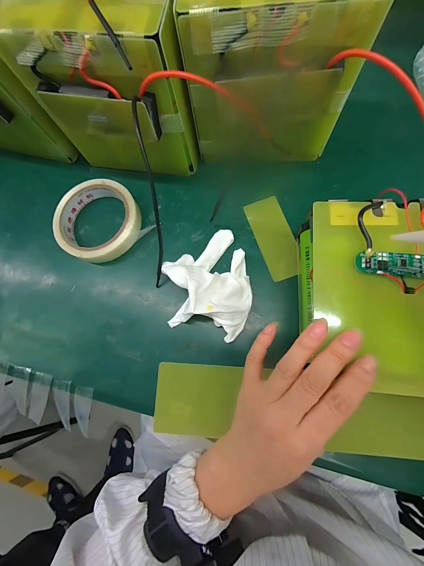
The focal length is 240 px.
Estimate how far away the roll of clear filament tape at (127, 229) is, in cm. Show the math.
Endpoints: (60, 247), (131, 194)
Real span ≈ 10.8 cm
Apparent span = √((131 − 60)² + (247 − 194)²) = 89 px
Depth = focal length × real span ÷ apparent span = 240 × 10.8 ÷ 89 = 29.1 cm
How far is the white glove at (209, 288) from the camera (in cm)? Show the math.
Endpoints: (226, 229), (227, 343)
Real span ≈ 11.7 cm
Apparent span = √((227 − 226)² + (343 − 229)²) = 114 px
Depth = focal length × real span ÷ apparent span = 240 × 11.7 ÷ 114 = 24.6 cm
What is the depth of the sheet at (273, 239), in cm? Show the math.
Endpoints: (259, 201), (291, 277)
Real span ≈ 9.4 cm
Apparent span = √((291 − 259)² + (277 − 201)²) = 82 px
Depth = focal length × real span ÷ apparent span = 240 × 9.4 ÷ 82 = 27.5 cm
